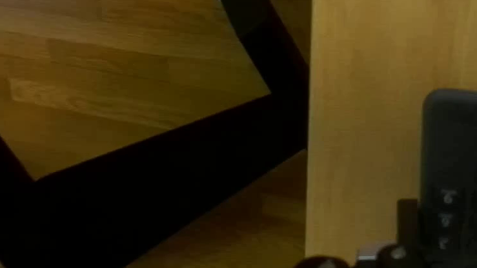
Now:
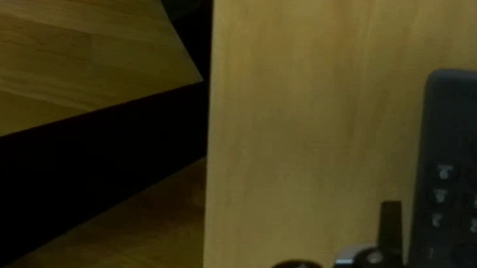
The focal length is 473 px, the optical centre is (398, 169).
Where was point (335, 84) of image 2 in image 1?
[433, 81]
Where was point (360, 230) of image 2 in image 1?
hidden
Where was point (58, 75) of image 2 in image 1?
[139, 96]
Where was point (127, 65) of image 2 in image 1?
[200, 83]
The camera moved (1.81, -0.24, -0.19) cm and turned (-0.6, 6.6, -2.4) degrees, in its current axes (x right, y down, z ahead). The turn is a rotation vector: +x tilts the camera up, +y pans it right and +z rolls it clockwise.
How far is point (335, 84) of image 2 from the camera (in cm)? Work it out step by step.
Match in image 1: (433, 81)
Lens distortion: small
With the camera's turn undone = (433, 81) rotated by (0.6, -6.6, 2.4) degrees = (382, 76)
Shift in x = 382 - 335 = 47 px
Pixels from centre = 382 - 398 = -16 px
Depth = (focal length · move right - pixels from centre · move ahead) / shift = (473 · 1.81 - (-16) · (-0.19)) / 47 = (856.13 - 3.04) / 47 = 853.09 / 47 = 18.2 cm
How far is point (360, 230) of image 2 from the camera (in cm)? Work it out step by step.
Match in image 1: hidden, so can't triangulate
Depth by eye ≈ 20.4 cm
